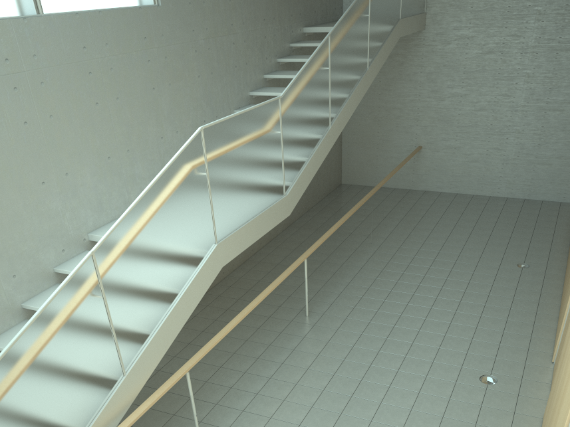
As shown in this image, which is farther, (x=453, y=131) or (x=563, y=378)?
(x=453, y=131)

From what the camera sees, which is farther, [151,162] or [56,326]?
[151,162]

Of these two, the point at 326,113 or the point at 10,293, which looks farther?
the point at 326,113

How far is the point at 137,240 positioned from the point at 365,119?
8742mm

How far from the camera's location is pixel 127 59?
21.9 feet

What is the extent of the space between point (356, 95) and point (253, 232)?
3.29 m

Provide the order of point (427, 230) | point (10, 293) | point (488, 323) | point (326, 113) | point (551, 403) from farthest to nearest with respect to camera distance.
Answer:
point (427, 230)
point (326, 113)
point (488, 323)
point (10, 293)
point (551, 403)

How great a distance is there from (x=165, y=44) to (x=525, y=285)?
5517 mm

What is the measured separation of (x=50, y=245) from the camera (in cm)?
567

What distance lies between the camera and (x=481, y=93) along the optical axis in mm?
11439

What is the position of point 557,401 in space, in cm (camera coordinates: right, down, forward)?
(209, 138, 410)

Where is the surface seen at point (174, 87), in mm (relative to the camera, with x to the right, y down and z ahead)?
(-1292, -1391, 7433)

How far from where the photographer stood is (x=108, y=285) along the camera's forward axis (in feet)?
13.6

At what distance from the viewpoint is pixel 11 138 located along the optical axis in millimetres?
5316

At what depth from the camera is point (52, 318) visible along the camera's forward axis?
3677mm

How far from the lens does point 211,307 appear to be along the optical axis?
7.83m

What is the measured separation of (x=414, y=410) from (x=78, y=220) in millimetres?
3921

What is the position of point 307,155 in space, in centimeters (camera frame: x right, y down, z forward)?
(27, -65, 729)

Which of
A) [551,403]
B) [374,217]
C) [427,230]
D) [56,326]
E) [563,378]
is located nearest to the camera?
[56,326]

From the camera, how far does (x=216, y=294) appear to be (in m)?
8.22

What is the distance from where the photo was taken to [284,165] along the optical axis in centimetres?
671

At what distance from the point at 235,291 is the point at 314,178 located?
4.01 metres

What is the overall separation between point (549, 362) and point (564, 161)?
5.94m
